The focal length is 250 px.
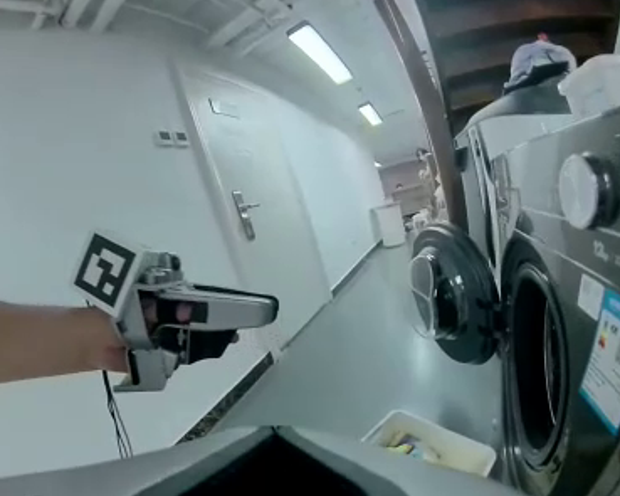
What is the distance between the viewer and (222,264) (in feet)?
4.660

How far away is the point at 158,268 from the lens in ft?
0.753

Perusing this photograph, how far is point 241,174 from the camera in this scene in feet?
5.802

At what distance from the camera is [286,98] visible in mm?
2809

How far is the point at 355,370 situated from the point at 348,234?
234.6 cm

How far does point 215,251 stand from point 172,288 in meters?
1.249

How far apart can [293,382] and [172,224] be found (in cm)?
108.7

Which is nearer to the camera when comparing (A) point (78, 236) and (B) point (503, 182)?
(B) point (503, 182)

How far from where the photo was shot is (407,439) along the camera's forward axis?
684 mm

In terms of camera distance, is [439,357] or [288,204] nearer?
[439,357]

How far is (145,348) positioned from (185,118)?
64.77 inches

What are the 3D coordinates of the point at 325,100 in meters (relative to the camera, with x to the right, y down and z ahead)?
(0.276, -2.404, 4.027)

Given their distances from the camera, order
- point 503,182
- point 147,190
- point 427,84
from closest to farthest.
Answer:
1. point 503,182
2. point 147,190
3. point 427,84

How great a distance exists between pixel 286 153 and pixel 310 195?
0.484 m

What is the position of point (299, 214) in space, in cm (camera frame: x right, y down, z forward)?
(-9.1, -31.2, 238.6)

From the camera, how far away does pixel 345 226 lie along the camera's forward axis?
134.25 inches

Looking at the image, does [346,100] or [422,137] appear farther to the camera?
[422,137]

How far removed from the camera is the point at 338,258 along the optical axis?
2.969m

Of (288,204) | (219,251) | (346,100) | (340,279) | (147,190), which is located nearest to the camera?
(147,190)

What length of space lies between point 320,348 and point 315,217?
1439 mm

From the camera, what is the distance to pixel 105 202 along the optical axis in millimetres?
897

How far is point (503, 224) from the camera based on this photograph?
0.524m

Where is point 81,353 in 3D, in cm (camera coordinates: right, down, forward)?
(-22.5, 9.4, 17.6)
